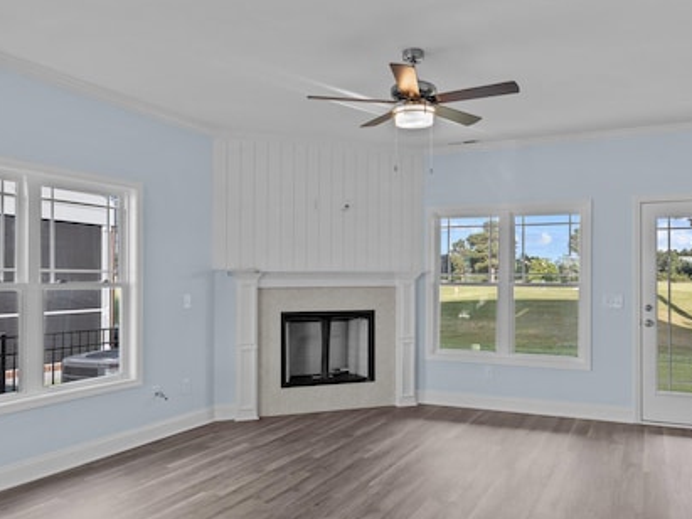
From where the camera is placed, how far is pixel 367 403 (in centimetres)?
607

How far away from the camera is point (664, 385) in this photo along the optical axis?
5114mm

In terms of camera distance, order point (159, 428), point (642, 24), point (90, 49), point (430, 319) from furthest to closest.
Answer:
point (430, 319), point (159, 428), point (90, 49), point (642, 24)

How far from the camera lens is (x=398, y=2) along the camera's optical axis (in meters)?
3.01

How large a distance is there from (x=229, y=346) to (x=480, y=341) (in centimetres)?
263

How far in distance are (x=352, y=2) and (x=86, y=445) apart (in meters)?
3.68

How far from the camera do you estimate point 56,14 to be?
10.9ft

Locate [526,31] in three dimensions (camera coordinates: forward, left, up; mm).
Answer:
(3294, -1060, 1334)

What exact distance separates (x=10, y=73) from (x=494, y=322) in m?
4.72

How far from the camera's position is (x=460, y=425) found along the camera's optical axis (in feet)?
17.3

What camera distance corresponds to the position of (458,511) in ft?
10.9

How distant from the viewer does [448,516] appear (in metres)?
3.27

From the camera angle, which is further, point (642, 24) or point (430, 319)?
point (430, 319)

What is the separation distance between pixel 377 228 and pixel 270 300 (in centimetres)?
137

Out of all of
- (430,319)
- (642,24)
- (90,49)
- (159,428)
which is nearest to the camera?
(642,24)

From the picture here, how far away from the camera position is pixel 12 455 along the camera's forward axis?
4.00 meters

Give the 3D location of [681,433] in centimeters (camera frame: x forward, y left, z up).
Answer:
(484, -300, -156)

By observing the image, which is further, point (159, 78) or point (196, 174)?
point (196, 174)

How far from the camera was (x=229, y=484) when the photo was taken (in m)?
3.88

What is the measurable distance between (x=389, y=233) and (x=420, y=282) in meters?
0.66

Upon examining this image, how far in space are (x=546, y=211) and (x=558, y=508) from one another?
3247 millimetres

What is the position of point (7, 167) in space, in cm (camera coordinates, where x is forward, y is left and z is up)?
(403, 224, 61)

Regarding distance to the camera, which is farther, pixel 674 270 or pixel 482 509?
pixel 674 270
